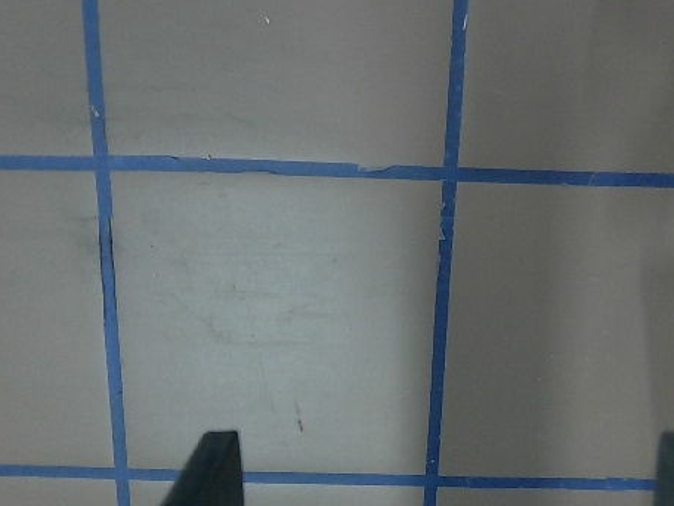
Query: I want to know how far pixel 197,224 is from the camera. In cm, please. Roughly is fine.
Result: roughly 49 cm
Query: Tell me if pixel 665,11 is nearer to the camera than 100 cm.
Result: yes
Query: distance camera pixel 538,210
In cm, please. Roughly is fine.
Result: roughly 48 cm
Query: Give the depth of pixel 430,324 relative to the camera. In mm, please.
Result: roughly 490 mm
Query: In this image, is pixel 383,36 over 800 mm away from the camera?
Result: no
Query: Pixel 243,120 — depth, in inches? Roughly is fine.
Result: roughly 19 in
